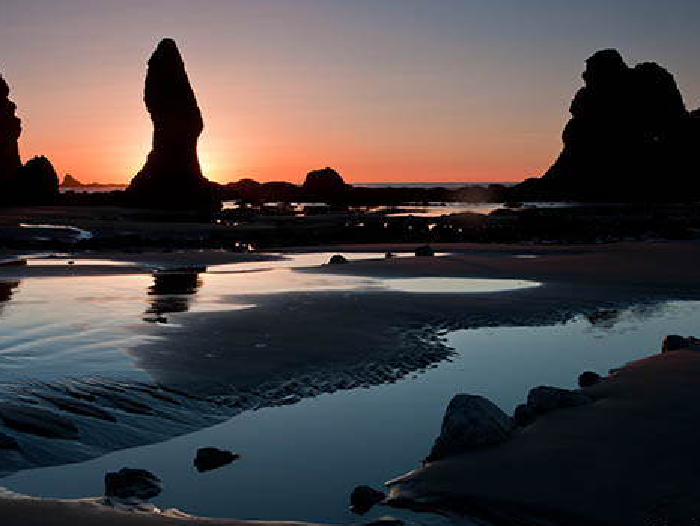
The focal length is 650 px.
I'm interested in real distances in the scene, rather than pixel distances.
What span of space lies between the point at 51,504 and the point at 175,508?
801mm

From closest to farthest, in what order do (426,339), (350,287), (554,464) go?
(554,464) → (426,339) → (350,287)

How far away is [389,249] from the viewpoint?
2863 centimetres

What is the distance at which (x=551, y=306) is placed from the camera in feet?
42.9

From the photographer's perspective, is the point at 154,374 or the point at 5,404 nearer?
the point at 5,404

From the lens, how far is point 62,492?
4899 mm

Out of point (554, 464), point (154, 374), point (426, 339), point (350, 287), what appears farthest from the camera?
point (350, 287)

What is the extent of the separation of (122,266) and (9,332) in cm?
1212

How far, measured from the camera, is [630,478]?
177 inches

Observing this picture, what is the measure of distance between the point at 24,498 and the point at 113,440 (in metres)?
1.46

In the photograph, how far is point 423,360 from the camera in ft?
29.8

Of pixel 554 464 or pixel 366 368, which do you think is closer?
pixel 554 464

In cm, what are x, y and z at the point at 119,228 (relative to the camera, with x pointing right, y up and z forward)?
(-1572, 235, 4518)

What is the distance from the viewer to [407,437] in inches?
245

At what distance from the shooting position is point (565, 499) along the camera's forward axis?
170 inches

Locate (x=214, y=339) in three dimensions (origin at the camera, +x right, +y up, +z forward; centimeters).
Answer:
(-199, -113, 966)

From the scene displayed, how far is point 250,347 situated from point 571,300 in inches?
301

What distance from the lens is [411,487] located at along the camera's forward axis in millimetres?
4837

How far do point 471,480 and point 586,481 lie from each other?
0.81 meters

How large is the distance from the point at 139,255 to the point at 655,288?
1904 cm

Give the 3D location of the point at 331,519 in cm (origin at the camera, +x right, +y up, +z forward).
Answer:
(-12, -176, 446)

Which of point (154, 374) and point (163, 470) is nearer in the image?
point (163, 470)

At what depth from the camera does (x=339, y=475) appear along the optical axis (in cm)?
531
